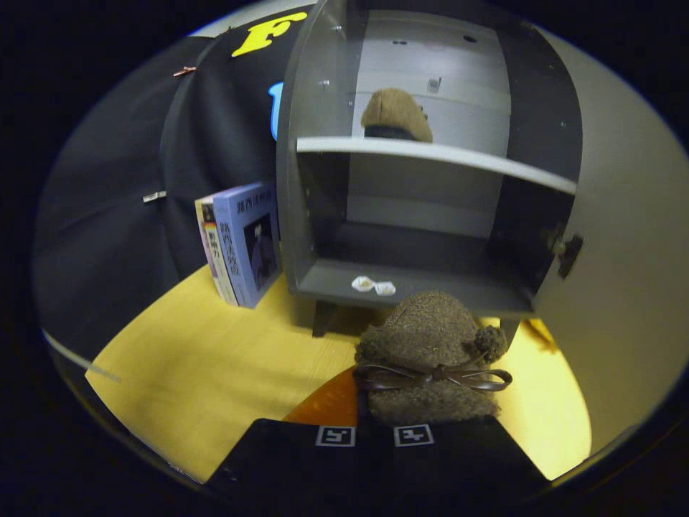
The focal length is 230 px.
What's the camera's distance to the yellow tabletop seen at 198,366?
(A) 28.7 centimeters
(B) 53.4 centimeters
A
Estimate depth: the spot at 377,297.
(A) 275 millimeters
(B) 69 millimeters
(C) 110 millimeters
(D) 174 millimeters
A
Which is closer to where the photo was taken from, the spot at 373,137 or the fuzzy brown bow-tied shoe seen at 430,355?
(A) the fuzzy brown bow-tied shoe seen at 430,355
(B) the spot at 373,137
A
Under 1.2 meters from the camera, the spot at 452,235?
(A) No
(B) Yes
B
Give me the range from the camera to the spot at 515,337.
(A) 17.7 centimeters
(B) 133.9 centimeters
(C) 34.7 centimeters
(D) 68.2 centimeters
C
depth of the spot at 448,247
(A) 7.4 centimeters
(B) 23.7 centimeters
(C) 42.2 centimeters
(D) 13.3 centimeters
C
